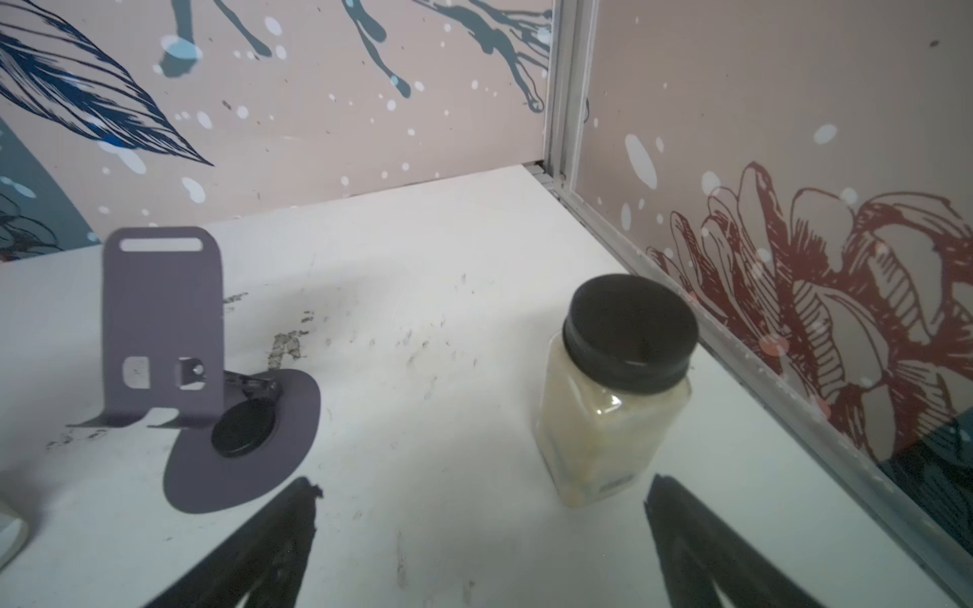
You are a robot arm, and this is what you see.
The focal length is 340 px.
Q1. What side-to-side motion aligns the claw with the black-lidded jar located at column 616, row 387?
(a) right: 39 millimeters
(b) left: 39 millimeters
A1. a

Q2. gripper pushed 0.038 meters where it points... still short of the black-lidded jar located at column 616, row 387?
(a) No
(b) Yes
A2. a

